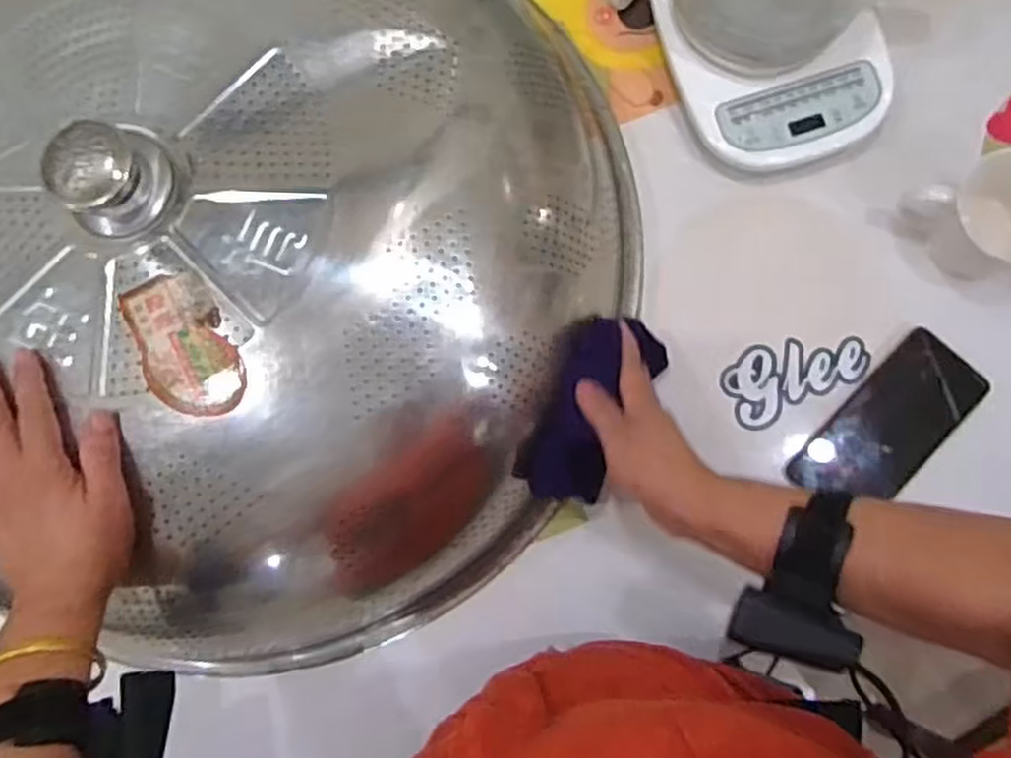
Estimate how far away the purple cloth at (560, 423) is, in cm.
55.9
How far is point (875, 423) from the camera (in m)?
0.601
